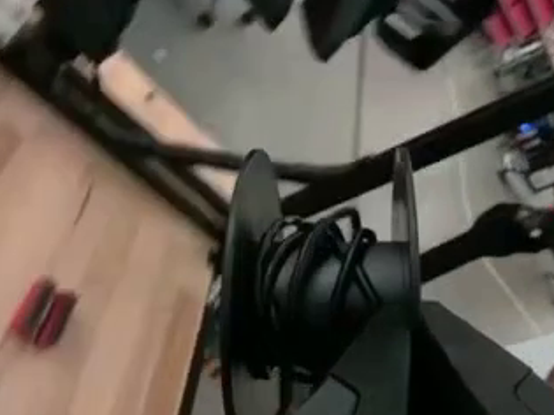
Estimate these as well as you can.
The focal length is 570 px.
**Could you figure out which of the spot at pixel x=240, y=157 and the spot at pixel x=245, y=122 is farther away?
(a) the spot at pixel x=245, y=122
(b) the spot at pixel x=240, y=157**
a

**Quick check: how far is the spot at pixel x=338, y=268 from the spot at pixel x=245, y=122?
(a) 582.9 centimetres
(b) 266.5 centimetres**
b

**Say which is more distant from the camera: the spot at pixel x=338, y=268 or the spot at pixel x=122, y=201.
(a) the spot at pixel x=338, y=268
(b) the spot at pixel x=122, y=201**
b

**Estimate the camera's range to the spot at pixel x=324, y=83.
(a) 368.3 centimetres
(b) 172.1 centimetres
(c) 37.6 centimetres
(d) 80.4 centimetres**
a

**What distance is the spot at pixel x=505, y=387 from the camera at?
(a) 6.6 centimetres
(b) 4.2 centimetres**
a

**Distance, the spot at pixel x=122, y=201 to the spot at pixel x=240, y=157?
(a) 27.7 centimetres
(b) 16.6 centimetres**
b

